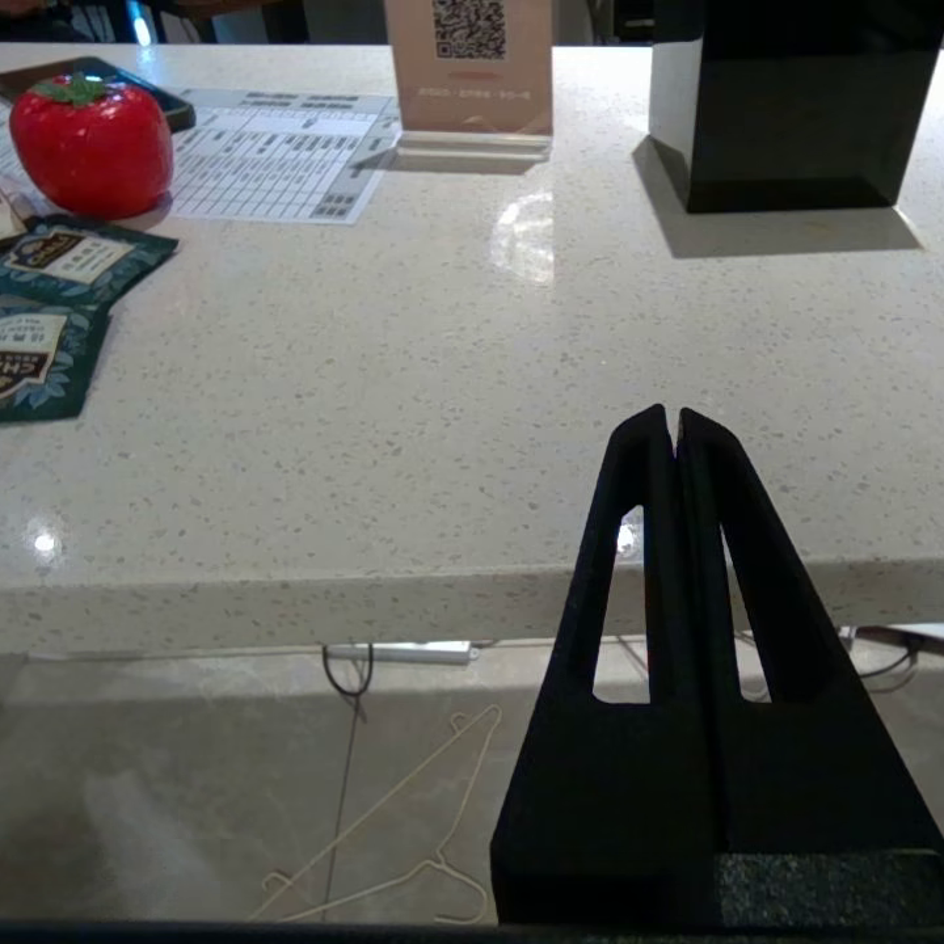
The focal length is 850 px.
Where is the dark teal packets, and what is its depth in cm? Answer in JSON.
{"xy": [7, 367], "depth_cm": 37.8}
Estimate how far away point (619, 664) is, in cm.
125.6
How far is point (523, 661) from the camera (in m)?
1.285
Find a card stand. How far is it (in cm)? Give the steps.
Pixel: (470, 66)
Edge pixels: (396, 86), (552, 86)
Size in pixels = 552 - 396 = 156 px
True size ≈ 10.4 cm
Distance = focal length · true size / size in pixels = 850 · 10.4 / 156 = 56.7 cm
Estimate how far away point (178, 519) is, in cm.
32.3
